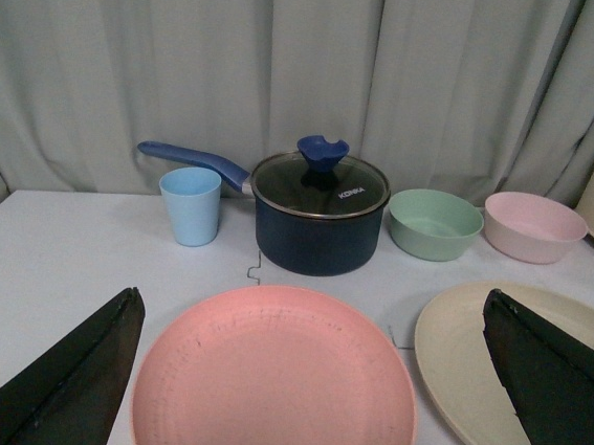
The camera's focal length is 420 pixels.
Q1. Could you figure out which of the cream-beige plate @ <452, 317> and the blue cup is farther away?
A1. the blue cup

